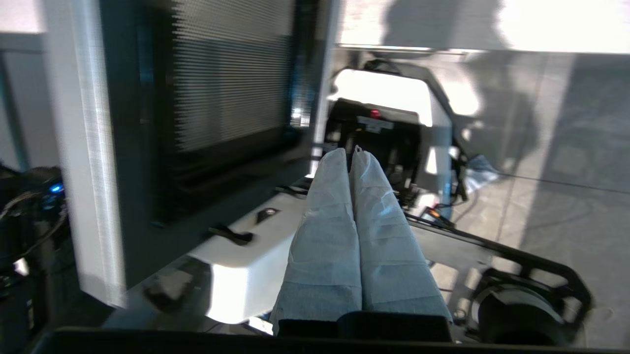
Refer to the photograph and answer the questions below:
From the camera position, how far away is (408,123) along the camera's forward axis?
0.91 metres

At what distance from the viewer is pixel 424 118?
0.89m

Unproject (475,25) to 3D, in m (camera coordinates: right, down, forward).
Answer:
(0.154, -0.147, 0.302)

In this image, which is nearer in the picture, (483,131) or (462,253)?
(462,253)

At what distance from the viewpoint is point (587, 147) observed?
91.4 centimetres

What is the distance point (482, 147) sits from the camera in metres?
0.99

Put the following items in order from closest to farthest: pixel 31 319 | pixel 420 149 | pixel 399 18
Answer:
pixel 399 18, pixel 31 319, pixel 420 149

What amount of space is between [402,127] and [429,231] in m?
0.54

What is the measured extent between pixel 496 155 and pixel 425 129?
0.28 m

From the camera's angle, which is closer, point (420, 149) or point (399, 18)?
point (399, 18)

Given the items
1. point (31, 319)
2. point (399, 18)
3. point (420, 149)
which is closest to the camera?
point (399, 18)

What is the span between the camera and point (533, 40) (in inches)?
11.48

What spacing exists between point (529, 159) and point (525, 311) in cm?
76.6

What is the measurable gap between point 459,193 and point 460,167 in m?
0.09

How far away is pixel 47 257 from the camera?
441 millimetres

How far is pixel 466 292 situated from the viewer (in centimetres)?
42.4

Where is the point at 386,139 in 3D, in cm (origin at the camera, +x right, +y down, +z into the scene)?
(21.2, -11.6, 95.1)

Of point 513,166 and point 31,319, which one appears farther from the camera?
point 513,166

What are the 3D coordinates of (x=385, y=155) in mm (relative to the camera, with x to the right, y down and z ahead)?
(212, -69, 968)

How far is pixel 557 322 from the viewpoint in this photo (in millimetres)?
345

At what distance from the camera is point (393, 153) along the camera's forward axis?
3.139 feet

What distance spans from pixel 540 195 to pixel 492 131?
0.810 feet

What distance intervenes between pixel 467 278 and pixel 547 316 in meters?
0.10
